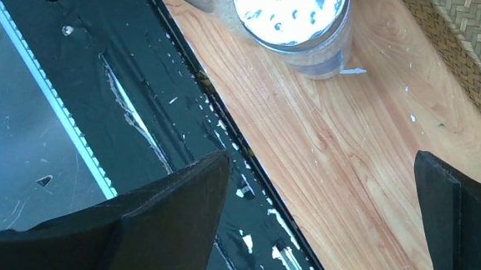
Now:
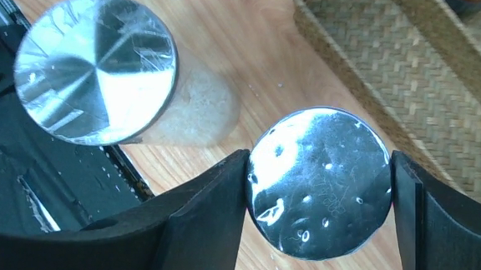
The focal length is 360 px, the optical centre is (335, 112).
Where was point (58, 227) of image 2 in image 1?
[132, 105]
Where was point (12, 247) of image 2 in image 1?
on the gripper
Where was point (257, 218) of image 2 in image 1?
moved
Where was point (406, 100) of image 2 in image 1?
[458, 15]
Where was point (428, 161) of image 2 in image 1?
[474, 65]
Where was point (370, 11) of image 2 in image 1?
out of view
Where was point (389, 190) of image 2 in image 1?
moved
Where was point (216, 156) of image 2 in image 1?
[269, 52]
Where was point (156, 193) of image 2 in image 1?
[213, 81]
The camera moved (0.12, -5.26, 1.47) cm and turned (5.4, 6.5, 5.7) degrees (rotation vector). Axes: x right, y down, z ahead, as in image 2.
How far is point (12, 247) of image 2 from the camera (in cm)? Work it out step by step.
Match in image 1: it moves with the camera, so can't triangulate
Estimated depth: about 4.2 cm
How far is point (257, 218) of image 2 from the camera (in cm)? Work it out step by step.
Match in image 1: it moved, so can't triangulate
Estimated depth: about 12.9 cm
